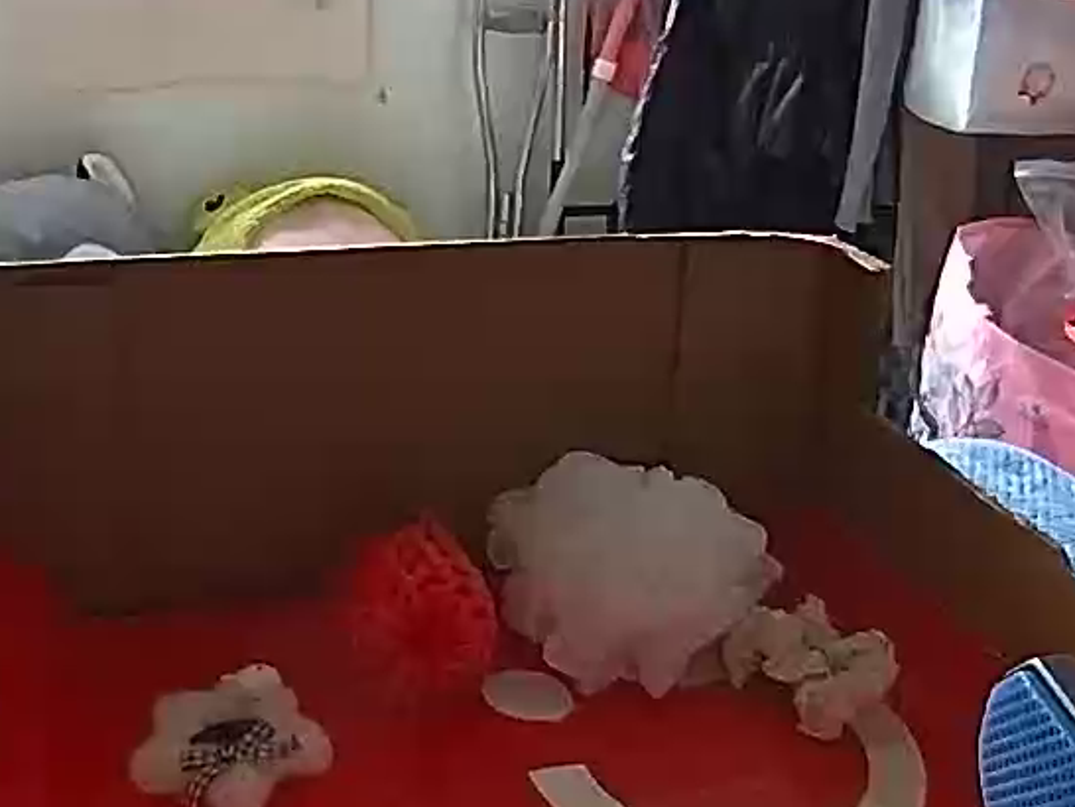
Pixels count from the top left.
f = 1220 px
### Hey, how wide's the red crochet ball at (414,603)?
A gripper closing on the red crochet ball at (414,603) needs an opening of about 0.047m.

